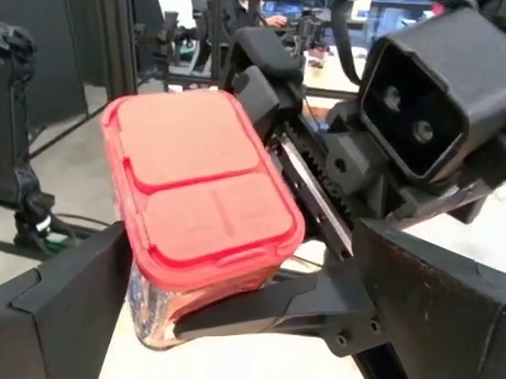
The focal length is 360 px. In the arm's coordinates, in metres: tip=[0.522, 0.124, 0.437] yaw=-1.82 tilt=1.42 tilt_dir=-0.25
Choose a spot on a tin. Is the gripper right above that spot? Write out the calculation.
Tin: at (197, 203)
Spot straight below the gripper: (252, 241)
Gap right in the image ≈ -0.015 m
Gap up in the image ≈ -0.013 m (measured in the arm's xy plane; from this camera angle, the point appears above the landing spot)
Image right, in the arm's axes = (cos(yaw), sin(yaw)) = (cos(-1.82), sin(-1.82)) = (-0.247, -0.969)
Image up, in the arm's axes = (-sin(yaw), cos(yaw)) = (0.969, -0.247)
Move = gap right × image right + gap up × image up = -0.015 × (-0.247, -0.969) + (-0.013) × (0.969, -0.247) = (-0.009, 0.018) m
Goal = tip + move = (0.522, 0.124) + (-0.009, 0.018) = (0.513, 0.142) m
Length of the move = √((-0.009)² + 0.018²) = 0.02012 m
Lined up (within 0.02 m)? 0.02012 ≥ 0.02, so no
